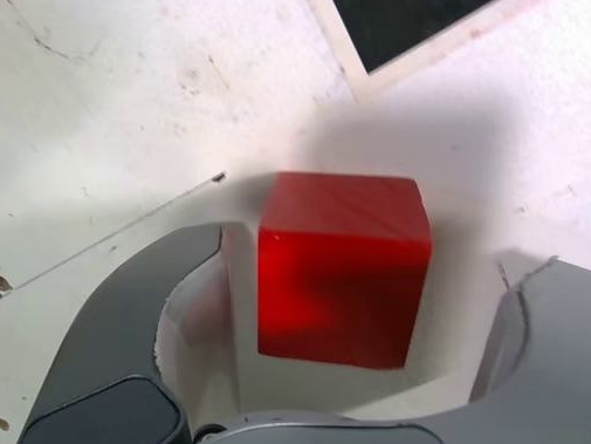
**Question:** I'm about to grab the red cube at pixel (343,238). How wide is it? Round it.
**Answer:** Around 0.04 m

